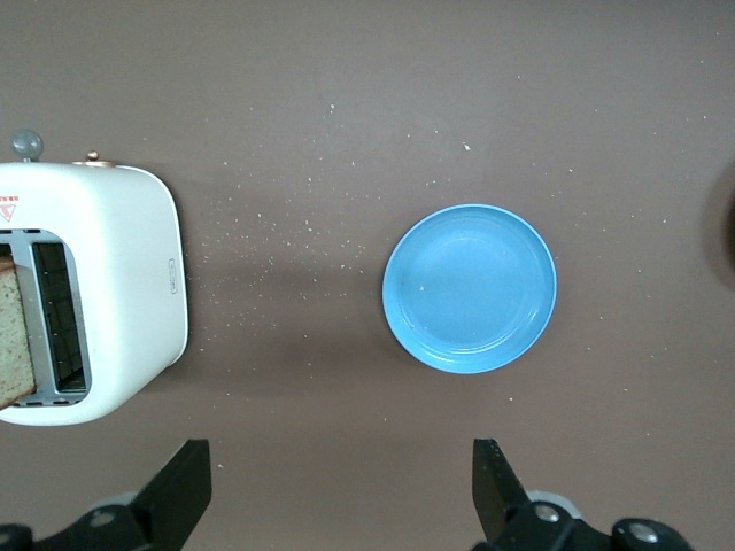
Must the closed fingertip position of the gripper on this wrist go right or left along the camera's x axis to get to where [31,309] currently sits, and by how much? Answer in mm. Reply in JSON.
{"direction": "left", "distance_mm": 267}

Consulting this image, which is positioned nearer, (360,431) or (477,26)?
(477,26)

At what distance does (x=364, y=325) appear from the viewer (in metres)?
0.534

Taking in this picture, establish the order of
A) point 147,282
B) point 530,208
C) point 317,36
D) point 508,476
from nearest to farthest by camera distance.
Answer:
1. point 508,476
2. point 147,282
3. point 317,36
4. point 530,208

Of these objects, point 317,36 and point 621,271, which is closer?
point 317,36

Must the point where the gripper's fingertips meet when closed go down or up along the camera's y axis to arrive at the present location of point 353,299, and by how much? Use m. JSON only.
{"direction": "up", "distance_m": 0.040}

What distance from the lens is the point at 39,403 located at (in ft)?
1.230

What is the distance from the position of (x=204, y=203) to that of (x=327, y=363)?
23.5cm

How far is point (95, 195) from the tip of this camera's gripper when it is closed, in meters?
0.313

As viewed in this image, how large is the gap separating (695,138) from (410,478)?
0.530 metres

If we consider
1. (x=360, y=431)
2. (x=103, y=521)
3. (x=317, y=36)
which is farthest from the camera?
(x=360, y=431)

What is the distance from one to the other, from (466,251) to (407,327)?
112 mm

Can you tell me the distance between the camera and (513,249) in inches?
20.04

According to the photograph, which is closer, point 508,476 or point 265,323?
point 508,476

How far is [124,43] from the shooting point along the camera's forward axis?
1.524ft

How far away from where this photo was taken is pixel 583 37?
474 millimetres

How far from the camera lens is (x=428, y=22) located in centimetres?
46.8

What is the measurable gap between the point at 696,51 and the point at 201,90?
538 mm

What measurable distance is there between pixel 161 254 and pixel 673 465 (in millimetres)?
681

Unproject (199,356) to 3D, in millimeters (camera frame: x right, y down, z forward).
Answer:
(-209, 92, 536)

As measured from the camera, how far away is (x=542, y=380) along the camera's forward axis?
553mm

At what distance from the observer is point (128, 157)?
0.487m

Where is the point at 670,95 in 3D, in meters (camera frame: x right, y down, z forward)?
(0.331, -0.204, 0.488)

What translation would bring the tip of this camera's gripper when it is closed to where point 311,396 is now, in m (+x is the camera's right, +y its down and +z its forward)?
(-0.064, 0.082, 0.386)

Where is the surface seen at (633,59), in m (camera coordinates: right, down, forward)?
(0.285, -0.241, 0.480)

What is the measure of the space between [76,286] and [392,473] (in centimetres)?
42.3

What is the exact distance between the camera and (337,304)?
0.528m
